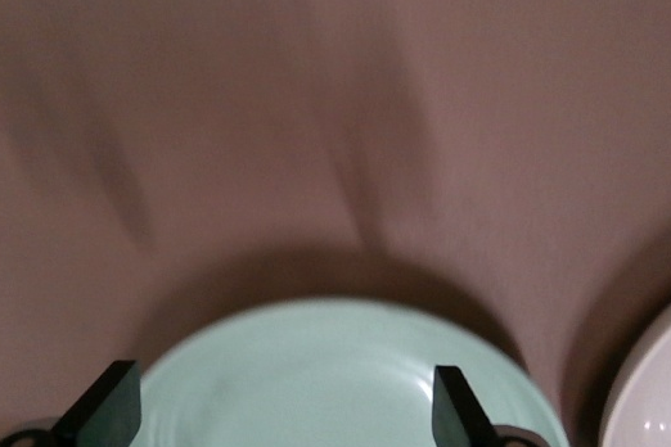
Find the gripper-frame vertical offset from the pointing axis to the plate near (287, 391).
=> You'd move 1.0 in down.
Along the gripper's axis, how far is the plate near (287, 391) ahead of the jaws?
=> Roughly 1.9 in ahead of the tips.
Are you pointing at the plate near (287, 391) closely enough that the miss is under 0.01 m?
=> no
